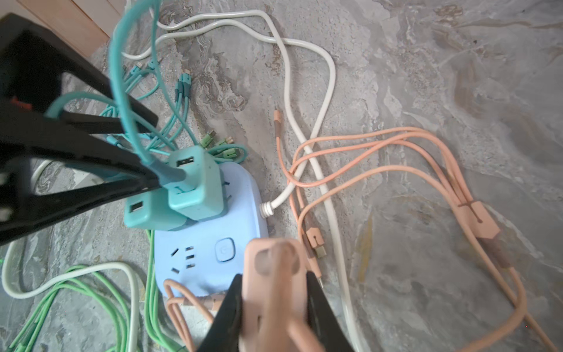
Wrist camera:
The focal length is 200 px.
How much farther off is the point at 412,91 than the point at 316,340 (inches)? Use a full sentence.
Behind the point at 316,340, at a greater camera distance, sits the point at 412,91, by 4.6 inches.
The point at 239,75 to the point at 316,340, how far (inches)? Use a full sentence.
The straight-line distance between the point at 239,75 and the point at 316,340 is 10.0 inches.
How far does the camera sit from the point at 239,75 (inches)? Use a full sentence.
The camera sees the point at 239,75 at a depth of 9.8 inches.
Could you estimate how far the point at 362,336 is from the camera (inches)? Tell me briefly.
The scene depth at the point at 362,336 is 5.4 inches.
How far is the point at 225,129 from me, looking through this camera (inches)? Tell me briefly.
The point at 225,129 is at a depth of 9.0 inches.
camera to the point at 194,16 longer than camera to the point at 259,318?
Yes
